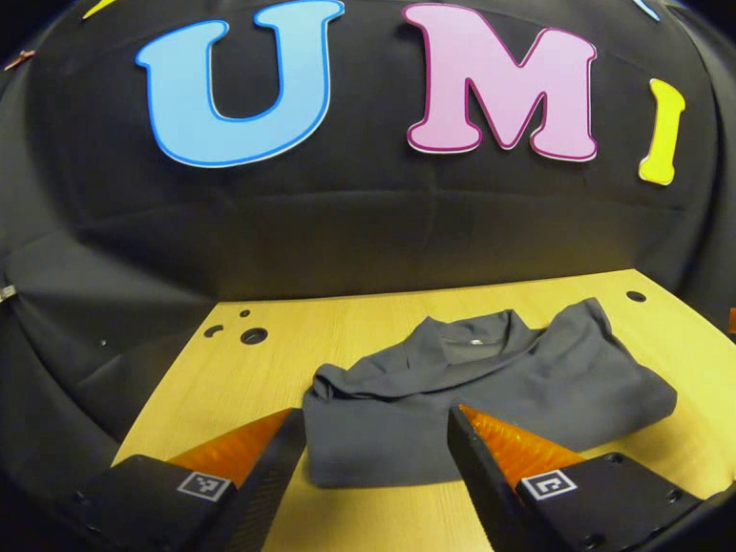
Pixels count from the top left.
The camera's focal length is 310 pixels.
Depth-wise, which is further back, the spot at [403, 74] or the spot at [383, 274]?

spot at [383, 274]

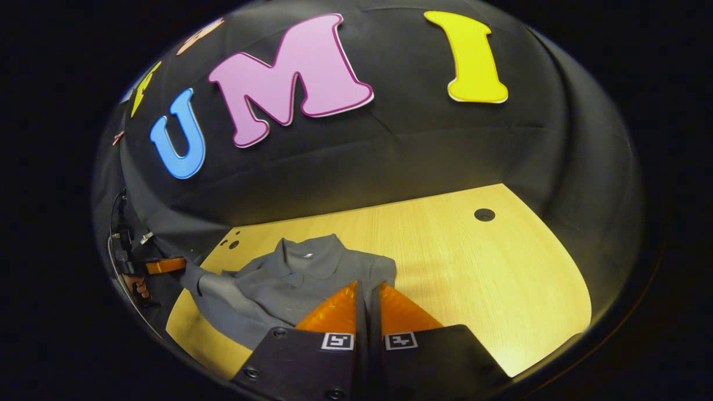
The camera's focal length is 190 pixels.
Depth-wise, which is further back, the spot at [437, 182] or the spot at [378, 268]?

spot at [437, 182]

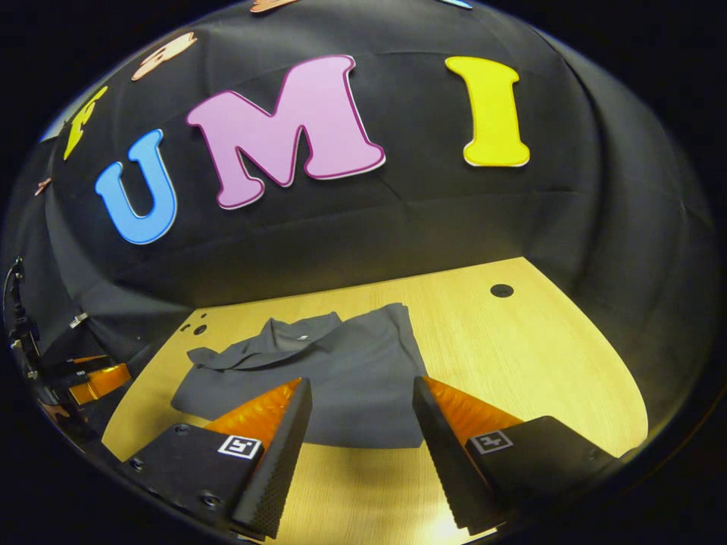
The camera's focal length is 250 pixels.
Depth-wise, which is further back, the spot at [497, 223] or the spot at [438, 110]?

spot at [497, 223]

